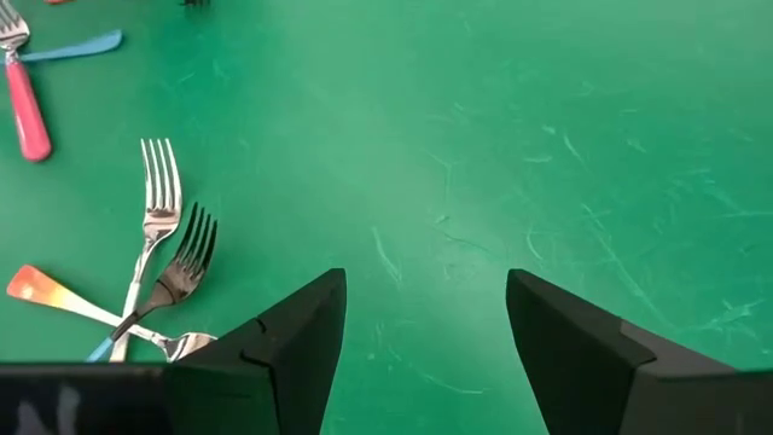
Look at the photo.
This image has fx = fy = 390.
Relative to the gripper, where exactly is the blue handle @ (x=100, y=44): left/right, above/below, ahead/behind?
(1) right 26 cm, up 8 cm and forward 27 cm (2) left 26 cm, up 8 cm and forward 27 cm (3) right 26 cm, down 8 cm and forward 27 cm (4) left 26 cm, down 8 cm and forward 27 cm
2
